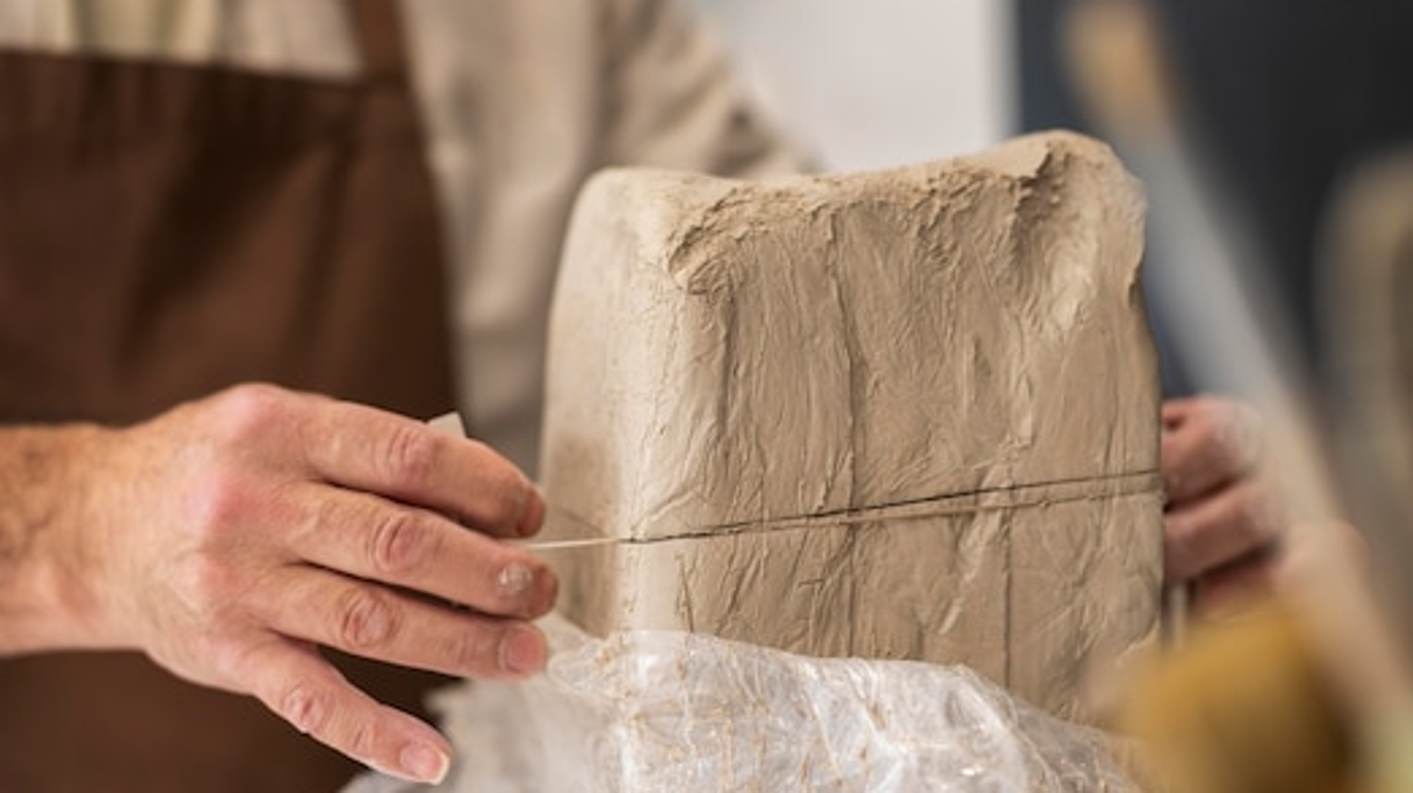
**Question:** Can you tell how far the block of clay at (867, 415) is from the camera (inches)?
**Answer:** 38.9 inches.

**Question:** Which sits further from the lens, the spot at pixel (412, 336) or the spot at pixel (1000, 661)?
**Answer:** The spot at pixel (412, 336).

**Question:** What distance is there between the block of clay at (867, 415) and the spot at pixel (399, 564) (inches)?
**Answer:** 6.9 inches.

